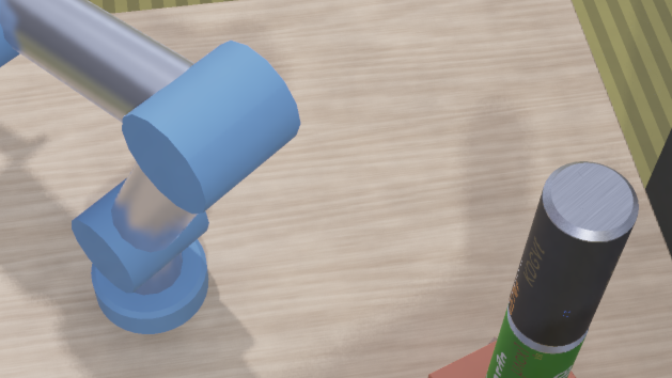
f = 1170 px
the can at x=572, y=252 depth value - 25.3 inches
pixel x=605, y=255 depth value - 25.4 inches
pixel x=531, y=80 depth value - 45.0 inches
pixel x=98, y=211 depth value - 35.1 inches
